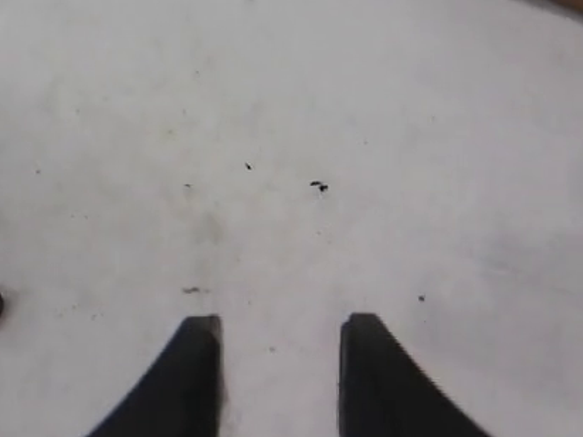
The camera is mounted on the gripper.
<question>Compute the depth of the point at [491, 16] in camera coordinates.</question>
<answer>14.5 in</answer>
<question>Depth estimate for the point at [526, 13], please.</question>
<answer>14.5 in</answer>
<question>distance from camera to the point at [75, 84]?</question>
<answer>14.2 in</answer>
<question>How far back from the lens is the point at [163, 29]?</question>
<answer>14.5 in</answer>
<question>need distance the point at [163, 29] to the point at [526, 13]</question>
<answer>7.6 in</answer>
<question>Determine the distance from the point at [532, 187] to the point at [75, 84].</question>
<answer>9.4 in</answer>
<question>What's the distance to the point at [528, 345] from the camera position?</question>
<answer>12.8 in</answer>
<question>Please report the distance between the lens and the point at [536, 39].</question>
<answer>14.3 in</answer>
